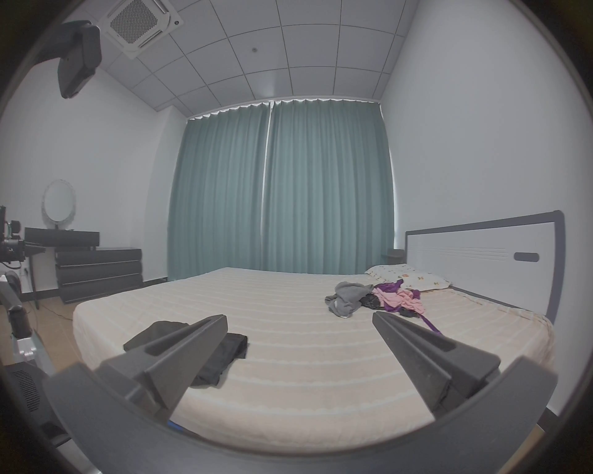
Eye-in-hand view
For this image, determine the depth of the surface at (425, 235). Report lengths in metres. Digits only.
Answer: 1.18
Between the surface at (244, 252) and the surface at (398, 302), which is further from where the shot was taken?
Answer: surface at (244, 252)
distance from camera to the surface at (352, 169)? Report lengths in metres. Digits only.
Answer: 1.90
